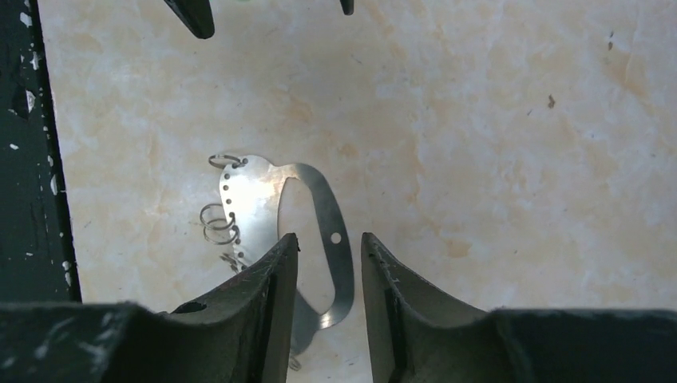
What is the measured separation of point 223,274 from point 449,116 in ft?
0.69

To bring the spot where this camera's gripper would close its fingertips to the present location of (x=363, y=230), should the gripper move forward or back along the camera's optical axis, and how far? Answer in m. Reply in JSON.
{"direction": "forward", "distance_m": 0.113}

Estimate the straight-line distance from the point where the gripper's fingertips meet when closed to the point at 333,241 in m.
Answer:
0.11

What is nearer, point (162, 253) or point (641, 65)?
point (162, 253)

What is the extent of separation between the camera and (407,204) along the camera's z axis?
10.46 inches

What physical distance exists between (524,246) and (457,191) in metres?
0.07

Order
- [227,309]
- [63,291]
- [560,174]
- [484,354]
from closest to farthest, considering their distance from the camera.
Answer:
[484,354], [227,309], [63,291], [560,174]

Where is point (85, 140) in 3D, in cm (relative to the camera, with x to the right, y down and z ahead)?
(-18.7, -4.0, 25.2)

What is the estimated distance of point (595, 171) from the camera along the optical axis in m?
0.28

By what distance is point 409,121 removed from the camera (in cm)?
27.1

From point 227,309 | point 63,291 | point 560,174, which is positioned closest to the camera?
point 227,309

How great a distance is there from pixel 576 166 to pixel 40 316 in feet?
1.09

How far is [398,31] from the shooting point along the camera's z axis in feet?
0.90

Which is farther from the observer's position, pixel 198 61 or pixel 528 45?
pixel 528 45

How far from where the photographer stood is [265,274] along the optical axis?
96 mm

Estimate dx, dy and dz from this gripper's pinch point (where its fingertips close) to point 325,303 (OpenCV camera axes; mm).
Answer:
(-6, 61, 107)

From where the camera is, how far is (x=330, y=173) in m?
0.26

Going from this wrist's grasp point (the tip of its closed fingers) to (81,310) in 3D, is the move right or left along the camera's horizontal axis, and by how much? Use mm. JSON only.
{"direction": "left", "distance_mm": 21}

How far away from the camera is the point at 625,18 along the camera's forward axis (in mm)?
291

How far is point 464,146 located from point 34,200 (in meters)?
0.32

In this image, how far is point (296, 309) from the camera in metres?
0.25

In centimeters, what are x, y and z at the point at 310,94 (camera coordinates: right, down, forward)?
(-2.1, -7.7, 26.6)

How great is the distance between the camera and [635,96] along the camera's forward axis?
0.29 metres

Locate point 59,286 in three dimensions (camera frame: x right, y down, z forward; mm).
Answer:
(-198, 65, 241)

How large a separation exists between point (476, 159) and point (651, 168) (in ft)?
0.50

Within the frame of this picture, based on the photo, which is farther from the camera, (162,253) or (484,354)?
(162,253)

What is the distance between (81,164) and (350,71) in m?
0.21
